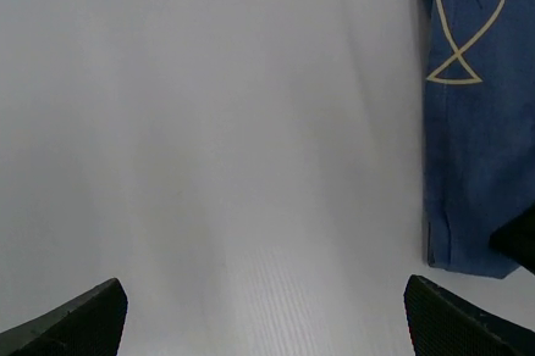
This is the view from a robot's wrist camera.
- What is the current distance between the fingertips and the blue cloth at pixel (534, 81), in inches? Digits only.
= 16.9
